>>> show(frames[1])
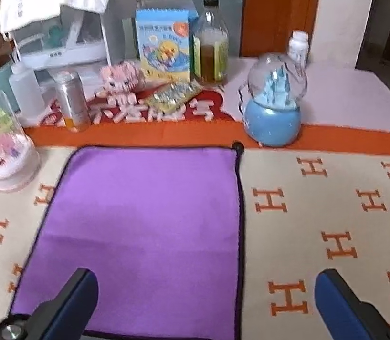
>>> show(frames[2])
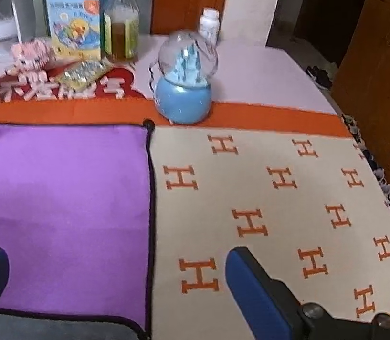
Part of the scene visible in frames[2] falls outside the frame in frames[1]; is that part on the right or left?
Right.
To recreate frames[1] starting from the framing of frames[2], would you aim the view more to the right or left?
Left.
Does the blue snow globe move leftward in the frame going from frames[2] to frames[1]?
No.
